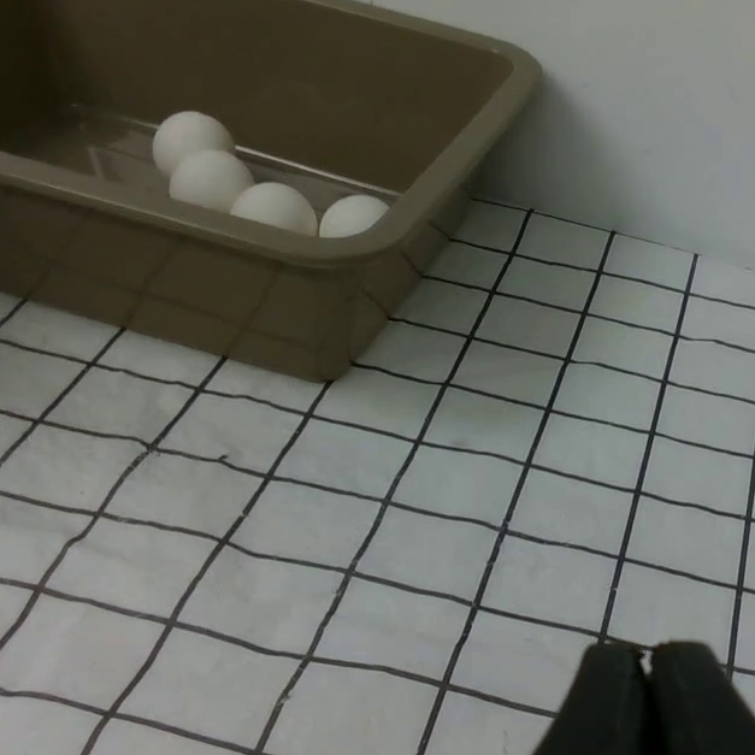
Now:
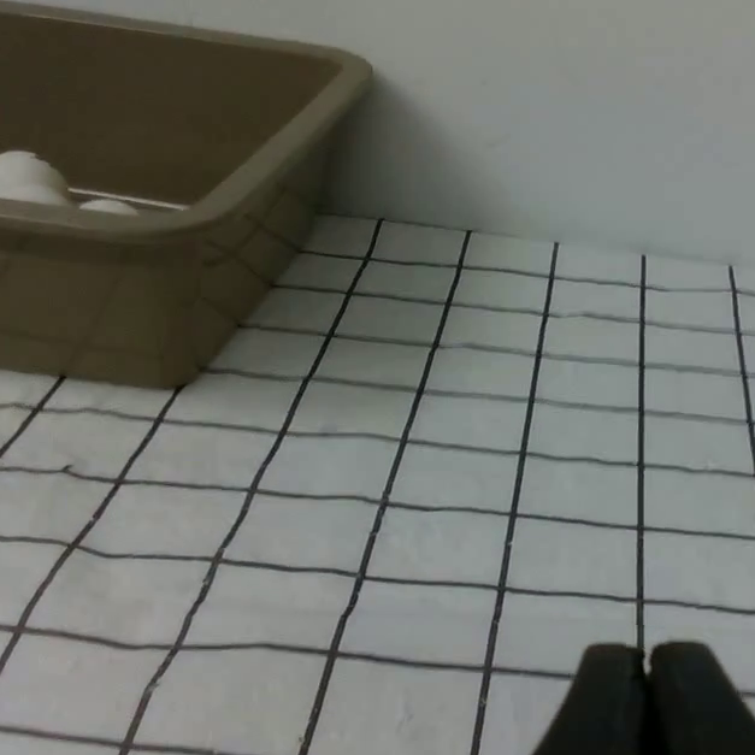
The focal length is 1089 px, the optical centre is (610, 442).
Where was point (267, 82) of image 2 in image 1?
[438, 71]
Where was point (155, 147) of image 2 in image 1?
[325, 118]
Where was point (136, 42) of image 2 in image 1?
[318, 19]
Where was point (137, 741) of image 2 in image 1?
[266, 751]
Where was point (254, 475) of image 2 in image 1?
[389, 485]
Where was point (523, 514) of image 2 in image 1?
[630, 559]
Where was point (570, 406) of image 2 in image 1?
[688, 444]
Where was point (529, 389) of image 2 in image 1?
[651, 420]
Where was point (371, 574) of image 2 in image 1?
[485, 605]
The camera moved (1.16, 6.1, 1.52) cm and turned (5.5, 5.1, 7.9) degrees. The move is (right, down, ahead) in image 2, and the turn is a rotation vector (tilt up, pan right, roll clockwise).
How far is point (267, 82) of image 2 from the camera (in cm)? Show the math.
In image 1: (438, 71)
Lens distortion: small
Without the rotation = (438, 71) rotated by (-5.5, -5.1, -7.9) degrees = (301, 211)
Shift in y = 211 - 82 = 129 px
Pixels from centre = 211 - 442 = -231 px
Depth = (focal length × move down - pixels from centre × move ahead) / shift = (1089 × 6.1 - (-231) × 1.52) / 129 = (6642.9 - (-351.12)) / 129 = 6994.02 / 129 = 54.2 cm
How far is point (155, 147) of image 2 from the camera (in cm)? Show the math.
In image 1: (325, 118)
Lens distortion: small
Without the rotation = (325, 118) rotated by (-5.5, -5.1, -7.9) degrees = (191, 270)
Shift in y = 270 - 147 = 123 px
Pixels from centre = 270 - 442 = -172 px
Depth = (focal length × move down - pixels from centre × move ahead) / shift = (1089 × 6.1 - (-172) × 1.52) / 123 = (6642.9 - (-261.44)) / 123 = 6904.34 / 123 = 56.1 cm
